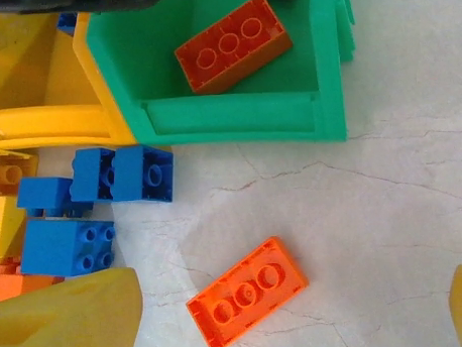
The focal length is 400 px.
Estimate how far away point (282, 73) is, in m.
0.241
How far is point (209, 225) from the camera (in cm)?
23.9
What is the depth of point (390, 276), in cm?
20.3
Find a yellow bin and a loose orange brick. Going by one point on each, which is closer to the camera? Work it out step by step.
Yellow bin: at (40, 122), depth ≈ 24.2 cm
Loose orange brick: at (246, 293), depth ≈ 21.6 cm
Depths: 21.6 < 24.2
Closer: loose orange brick
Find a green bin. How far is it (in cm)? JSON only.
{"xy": [241, 122], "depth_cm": 20.4}
